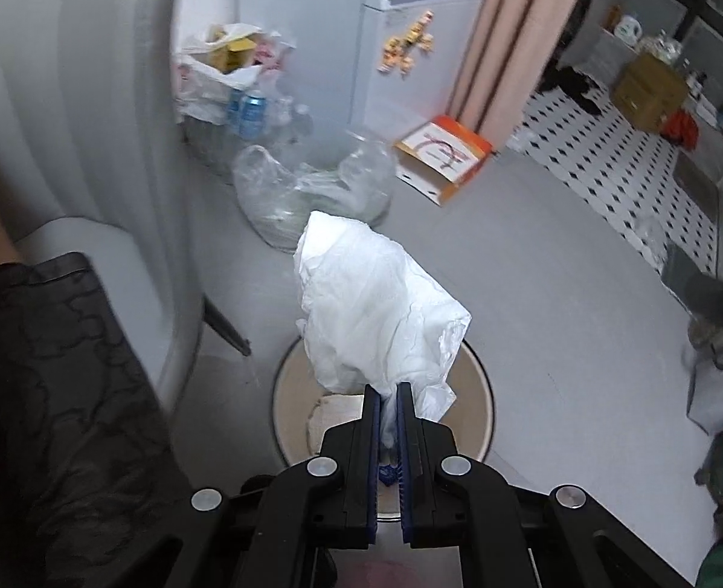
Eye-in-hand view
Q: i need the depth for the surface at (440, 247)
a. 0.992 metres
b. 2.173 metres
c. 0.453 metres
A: a
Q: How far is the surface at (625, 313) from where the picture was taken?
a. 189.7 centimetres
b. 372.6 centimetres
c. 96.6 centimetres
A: c
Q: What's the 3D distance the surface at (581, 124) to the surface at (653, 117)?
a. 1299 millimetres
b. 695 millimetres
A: b
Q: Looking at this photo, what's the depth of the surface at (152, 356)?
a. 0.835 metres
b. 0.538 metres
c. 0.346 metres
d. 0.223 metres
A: c
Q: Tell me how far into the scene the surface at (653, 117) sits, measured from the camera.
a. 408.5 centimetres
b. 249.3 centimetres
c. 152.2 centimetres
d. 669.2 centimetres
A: c
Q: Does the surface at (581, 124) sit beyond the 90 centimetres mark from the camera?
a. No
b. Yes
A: b
